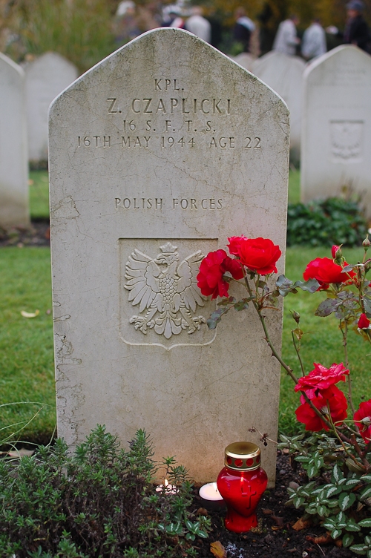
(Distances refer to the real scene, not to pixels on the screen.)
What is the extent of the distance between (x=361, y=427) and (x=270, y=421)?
0.44 meters

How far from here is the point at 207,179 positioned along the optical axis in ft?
7.92

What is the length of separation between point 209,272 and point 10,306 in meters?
2.82

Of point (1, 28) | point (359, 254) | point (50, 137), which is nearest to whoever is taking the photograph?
point (50, 137)

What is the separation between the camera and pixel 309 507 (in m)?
2.25

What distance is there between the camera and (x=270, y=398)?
2.59 meters

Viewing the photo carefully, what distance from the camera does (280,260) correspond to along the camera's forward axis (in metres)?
2.46

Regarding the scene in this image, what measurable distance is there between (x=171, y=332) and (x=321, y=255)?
140 inches

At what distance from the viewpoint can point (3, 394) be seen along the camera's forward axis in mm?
3293

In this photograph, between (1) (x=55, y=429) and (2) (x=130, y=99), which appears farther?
(1) (x=55, y=429)

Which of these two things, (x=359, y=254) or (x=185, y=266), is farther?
(x=359, y=254)

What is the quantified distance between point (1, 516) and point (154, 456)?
31.3 inches

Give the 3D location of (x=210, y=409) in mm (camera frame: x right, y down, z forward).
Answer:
(105, 551, 2598)

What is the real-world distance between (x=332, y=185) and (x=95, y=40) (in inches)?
285

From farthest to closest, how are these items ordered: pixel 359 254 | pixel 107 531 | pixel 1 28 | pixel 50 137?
1. pixel 1 28
2. pixel 359 254
3. pixel 50 137
4. pixel 107 531

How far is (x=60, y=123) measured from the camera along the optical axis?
2.36 meters

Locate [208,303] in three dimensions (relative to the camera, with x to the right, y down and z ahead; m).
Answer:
(0.09, 0.10, 2.53)

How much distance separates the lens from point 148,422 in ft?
8.55

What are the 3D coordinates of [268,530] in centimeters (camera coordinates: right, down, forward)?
(33, 98, 240)

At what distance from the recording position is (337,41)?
2319 cm

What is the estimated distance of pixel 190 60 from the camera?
2.34m

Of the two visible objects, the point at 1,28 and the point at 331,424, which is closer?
the point at 331,424

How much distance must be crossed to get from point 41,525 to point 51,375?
159 cm
